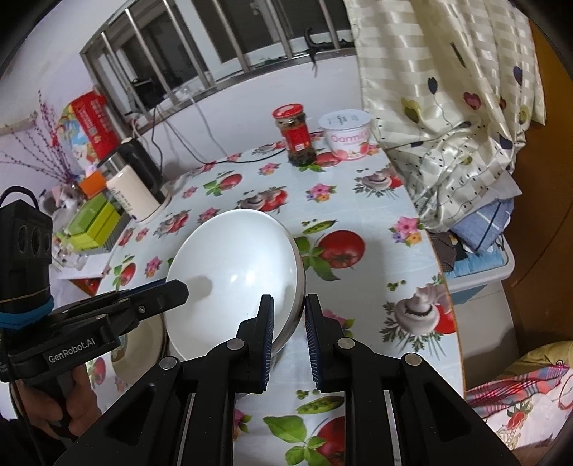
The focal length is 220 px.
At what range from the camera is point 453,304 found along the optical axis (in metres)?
0.722

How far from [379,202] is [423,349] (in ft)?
0.788

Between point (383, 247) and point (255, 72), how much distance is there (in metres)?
0.619

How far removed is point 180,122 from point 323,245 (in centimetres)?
69.4

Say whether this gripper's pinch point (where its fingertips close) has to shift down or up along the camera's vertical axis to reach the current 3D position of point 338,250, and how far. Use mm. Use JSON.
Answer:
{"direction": "up", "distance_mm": 28}

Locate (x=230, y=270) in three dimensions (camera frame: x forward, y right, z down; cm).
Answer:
(17.7, -4.6, 2.2)

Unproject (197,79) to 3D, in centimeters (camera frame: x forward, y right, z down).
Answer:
(56.8, -30.9, -57.4)

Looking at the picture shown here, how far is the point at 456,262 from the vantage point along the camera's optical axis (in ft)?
1.655

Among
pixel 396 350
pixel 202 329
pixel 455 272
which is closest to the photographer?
pixel 202 329

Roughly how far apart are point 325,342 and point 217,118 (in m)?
0.765

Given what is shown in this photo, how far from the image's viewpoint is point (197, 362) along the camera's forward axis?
0.071 metres

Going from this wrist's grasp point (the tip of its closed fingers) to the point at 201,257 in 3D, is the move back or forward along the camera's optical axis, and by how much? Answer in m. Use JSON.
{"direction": "forward", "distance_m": 0.042}

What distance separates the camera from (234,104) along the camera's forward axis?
1.960 feet

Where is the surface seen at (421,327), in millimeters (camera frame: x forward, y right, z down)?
(205, 156, 96)

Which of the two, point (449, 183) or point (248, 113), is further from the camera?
point (248, 113)

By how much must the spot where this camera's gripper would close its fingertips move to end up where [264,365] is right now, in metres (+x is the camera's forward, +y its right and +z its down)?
(-0.057, -0.009, 0.008)

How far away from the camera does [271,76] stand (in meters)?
0.521

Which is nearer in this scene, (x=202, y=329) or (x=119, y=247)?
(x=202, y=329)

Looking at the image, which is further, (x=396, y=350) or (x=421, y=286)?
(x=421, y=286)

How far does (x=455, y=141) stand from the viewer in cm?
37.5

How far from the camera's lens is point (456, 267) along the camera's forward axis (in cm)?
50.0

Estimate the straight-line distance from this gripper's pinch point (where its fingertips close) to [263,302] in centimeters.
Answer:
2.3

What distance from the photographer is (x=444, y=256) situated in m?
0.511

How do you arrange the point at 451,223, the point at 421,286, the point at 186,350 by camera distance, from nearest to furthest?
the point at 186,350
the point at 421,286
the point at 451,223

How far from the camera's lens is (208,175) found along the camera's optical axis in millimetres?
609

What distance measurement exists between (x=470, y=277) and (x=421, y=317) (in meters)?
0.484

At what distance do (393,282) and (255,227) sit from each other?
0.193 m
